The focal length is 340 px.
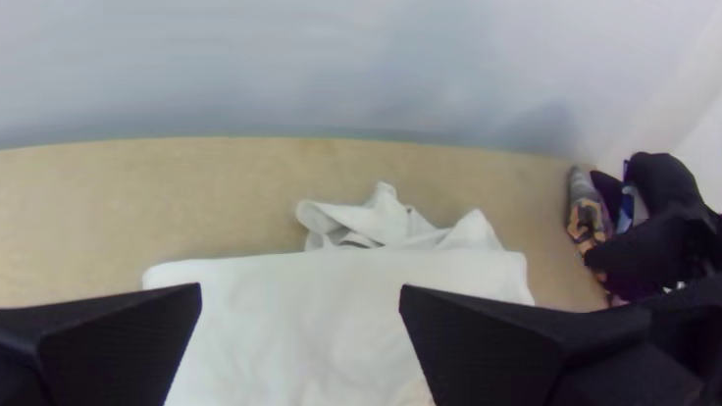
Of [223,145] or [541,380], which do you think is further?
[223,145]

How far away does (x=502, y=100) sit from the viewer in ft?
1.457

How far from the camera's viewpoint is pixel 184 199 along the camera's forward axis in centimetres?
25.7

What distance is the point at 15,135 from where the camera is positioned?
0.678ft

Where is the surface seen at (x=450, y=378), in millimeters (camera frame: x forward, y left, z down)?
(79, -25, 45)

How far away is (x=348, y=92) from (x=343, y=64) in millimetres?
39

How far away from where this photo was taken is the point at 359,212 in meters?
0.267

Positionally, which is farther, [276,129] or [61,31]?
[276,129]

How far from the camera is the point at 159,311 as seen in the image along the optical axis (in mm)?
70

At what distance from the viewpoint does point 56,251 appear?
18.7cm

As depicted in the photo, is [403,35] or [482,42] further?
[482,42]

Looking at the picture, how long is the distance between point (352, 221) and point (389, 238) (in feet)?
0.111

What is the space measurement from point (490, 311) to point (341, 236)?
206mm

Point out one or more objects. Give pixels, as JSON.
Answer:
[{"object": "shirt", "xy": [292, 358]}]

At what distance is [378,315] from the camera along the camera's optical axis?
233 millimetres

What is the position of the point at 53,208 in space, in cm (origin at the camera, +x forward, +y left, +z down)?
(20.1, 26.0, 0.4)

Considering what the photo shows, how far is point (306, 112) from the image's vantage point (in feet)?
1.162

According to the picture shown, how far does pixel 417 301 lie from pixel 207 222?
0.693 ft
